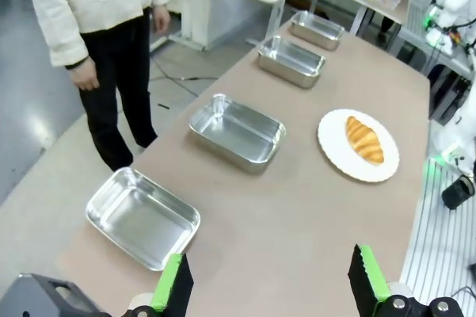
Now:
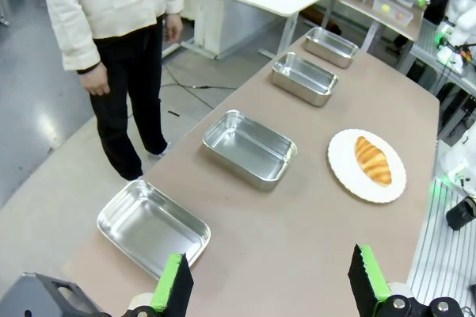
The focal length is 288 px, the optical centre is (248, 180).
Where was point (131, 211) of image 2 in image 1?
[120, 200]
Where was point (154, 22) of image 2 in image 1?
[141, 14]
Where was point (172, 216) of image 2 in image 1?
[161, 204]
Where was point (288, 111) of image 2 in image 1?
[276, 94]
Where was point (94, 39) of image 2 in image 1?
[81, 33]
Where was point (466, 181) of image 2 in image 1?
[460, 159]
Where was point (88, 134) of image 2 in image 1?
[79, 131]
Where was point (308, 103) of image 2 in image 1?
[296, 85]
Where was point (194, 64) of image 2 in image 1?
[182, 56]
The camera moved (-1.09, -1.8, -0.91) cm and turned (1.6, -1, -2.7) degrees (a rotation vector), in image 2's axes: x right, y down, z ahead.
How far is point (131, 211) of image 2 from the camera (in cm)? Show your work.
In image 1: (120, 200)
Lens distortion: too large to triangulate
Estimated depth ≈ 52.3 cm
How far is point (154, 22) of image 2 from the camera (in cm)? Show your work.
In image 1: (141, 14)
Lens distortion: too large to triangulate
Estimated depth ≈ 81.4 cm
